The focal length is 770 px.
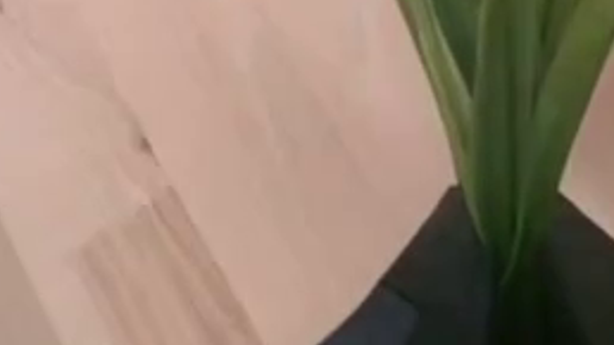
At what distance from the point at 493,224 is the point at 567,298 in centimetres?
2.4

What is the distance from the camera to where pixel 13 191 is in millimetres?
229

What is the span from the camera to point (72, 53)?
23.6 cm

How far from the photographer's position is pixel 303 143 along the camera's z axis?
0.213 metres

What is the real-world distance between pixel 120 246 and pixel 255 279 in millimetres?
39

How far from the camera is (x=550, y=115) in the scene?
90mm

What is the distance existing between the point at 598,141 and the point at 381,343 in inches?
5.87

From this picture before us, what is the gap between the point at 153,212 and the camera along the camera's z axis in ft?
0.716

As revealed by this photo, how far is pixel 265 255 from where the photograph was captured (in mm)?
208

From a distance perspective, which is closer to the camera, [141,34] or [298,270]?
[298,270]

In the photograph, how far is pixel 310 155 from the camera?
0.694 feet

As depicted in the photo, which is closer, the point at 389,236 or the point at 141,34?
the point at 389,236

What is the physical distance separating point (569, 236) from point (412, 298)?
2.5 cm

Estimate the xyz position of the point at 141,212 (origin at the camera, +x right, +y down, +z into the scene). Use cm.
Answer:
(-4.4, 1.0, 21.9)

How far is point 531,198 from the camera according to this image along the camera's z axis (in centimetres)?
9.2

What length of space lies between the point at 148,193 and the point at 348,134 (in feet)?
0.188

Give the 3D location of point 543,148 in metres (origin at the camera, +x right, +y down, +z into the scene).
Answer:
(0.029, -0.003, 0.091)

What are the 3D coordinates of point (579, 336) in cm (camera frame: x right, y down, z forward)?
(2.4, 1.5, 6.7)

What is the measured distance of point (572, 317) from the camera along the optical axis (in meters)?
0.069

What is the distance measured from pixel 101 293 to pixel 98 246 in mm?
13
